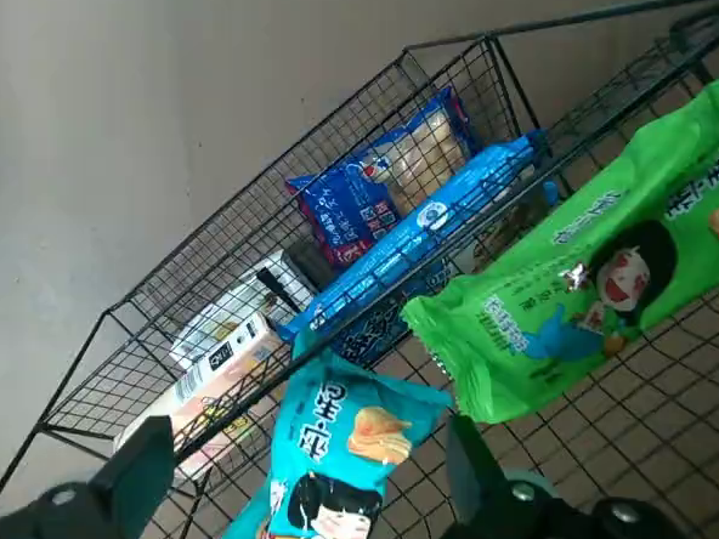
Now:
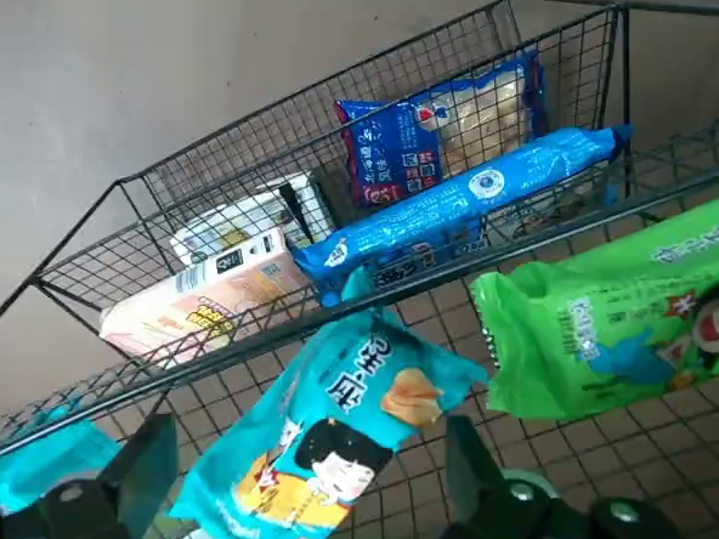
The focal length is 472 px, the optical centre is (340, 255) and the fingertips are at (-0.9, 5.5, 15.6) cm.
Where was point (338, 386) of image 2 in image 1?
[305, 439]
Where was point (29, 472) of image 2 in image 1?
out of view
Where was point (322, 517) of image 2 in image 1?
out of view
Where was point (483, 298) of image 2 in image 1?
[417, 322]
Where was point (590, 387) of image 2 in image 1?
[537, 374]
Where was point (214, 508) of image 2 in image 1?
out of view
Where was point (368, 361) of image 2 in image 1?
[326, 408]
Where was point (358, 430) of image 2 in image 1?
[337, 478]
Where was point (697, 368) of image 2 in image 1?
[623, 328]
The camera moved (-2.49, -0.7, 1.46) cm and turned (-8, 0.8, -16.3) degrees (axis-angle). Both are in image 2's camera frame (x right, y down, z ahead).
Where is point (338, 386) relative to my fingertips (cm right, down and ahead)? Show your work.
Match in image 1: (305, 439)
Lens distortion: small
With the camera's turn undone = (305, 439) rotated by (8, -0.8, 16.3) degrees = (261, 350)
Parallax in x = 261 - 338 = -77 px
Pixels from centre = 261 - 340 = -79 px
Depth = (focal length * move right - pixels from centre * move ahead) / parallax = (472 * (-2.49) - (-79) * 1.46) / (-77) = (-1175.28 - (-115.34)) / (-77) = -1059.94 / (-77) = 13.8 cm
Right of the camera = (x - centre x) * depth / focal length = (338 - 340) * 13.8 / 472 = -0.1 cm
Down from the camera = (y - centre y) * depth / focal length = (386 - 255) * 13.8 / 472 = 3.8 cm
From the fingertips = (right, down, depth) - fingertips = (-0.1, 3.8, 13.8) - (-0.9, 5.5, 15.6) = (0.8, -1.7, -1.8) cm
Between the fingers? maybe
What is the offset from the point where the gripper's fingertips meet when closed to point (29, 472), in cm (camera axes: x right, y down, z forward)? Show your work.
Match in image 1: out of view, so can't triangulate
Estimated depth: about 16.8 cm
Right of the camera: about -11.2 cm
Down from the camera: about 7.8 cm
From the fingertips = (right, down, depth) - fingertips = (-11.2, 7.8, 16.8) - (-0.9, 5.5, 15.6) = (-10.3, 2.3, 1.2) cm
Between the fingers? no
